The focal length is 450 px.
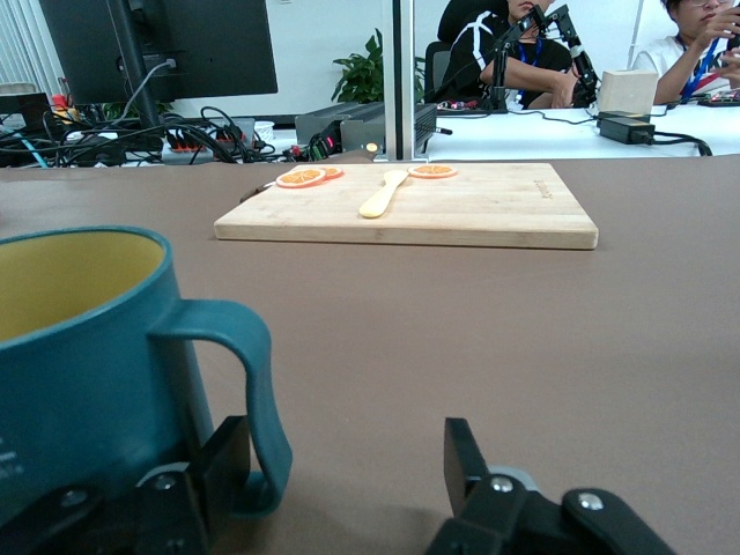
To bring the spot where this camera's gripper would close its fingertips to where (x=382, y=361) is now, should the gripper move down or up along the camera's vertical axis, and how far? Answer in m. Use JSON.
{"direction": "up", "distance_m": 0.020}

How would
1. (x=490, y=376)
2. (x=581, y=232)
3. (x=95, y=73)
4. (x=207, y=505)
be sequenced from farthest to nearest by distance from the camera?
1. (x=95, y=73)
2. (x=581, y=232)
3. (x=490, y=376)
4. (x=207, y=505)

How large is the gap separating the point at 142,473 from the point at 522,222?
0.326 meters

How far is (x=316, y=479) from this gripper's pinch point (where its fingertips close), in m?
0.021

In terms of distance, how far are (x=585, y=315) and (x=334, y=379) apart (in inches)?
6.19

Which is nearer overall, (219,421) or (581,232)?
(219,421)

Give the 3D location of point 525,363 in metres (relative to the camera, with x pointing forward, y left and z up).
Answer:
(0.232, -0.079, -0.042)

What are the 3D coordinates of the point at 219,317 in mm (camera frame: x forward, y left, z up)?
(122, 42, -9)

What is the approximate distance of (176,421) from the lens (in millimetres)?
130

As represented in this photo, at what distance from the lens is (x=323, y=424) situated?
0.655ft

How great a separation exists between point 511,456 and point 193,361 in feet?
0.417

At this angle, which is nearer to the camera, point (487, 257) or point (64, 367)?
point (64, 367)

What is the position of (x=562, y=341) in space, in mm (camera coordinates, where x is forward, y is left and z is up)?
(247, -105, -33)

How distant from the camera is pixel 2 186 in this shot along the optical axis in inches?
26.11

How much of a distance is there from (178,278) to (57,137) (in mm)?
784

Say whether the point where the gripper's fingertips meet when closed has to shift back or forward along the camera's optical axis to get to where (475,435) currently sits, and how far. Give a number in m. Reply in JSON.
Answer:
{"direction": "forward", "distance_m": 0.026}

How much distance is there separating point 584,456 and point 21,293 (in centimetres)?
21.6

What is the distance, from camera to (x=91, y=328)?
10.1cm

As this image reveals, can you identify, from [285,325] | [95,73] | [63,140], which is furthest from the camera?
[95,73]

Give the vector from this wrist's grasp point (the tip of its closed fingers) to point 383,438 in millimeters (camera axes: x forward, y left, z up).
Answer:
(27, -14, -4)

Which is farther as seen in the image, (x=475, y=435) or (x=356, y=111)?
(x=356, y=111)

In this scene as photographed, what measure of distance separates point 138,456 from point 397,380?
0.422 ft

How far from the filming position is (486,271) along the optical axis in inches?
13.04

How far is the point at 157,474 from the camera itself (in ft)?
0.372

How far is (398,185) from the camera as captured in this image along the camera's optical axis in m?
0.481

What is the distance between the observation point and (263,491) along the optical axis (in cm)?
14.9

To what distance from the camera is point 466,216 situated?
15.29 inches
